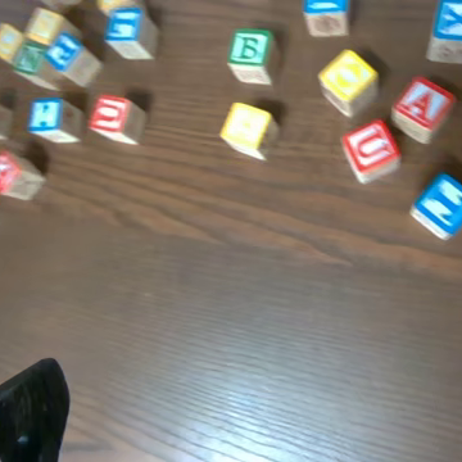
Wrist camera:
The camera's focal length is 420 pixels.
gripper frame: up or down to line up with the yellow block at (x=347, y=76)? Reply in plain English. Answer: Go up.
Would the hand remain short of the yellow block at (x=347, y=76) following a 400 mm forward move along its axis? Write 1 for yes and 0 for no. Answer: 0
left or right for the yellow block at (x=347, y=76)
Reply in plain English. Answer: I'd say right.
